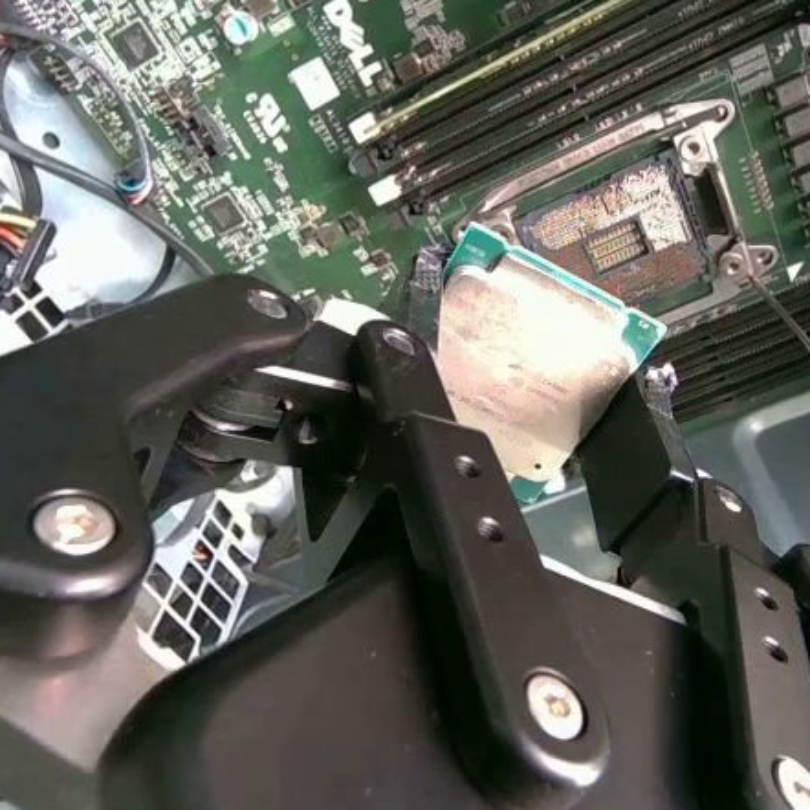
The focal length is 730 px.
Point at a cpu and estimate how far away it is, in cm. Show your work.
Pixel: (534, 365)
Edge pixels: (440, 296), (599, 417)
Span in pixels = sqrt((599 - 440)^2 + (417 - 296)^2) = 200 px
True span: about 4.1 cm
Distance = focal length * true span / span in pixels = 730 * 4.1 / 200 = 15.0 cm
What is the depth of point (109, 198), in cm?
24.5
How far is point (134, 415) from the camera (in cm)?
7.9
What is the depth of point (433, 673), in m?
0.07
